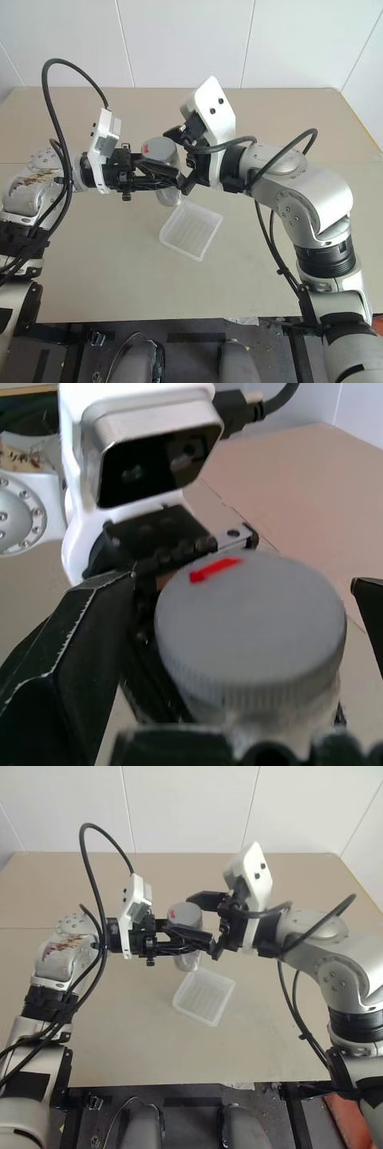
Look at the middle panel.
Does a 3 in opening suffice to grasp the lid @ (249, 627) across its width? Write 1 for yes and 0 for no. 1
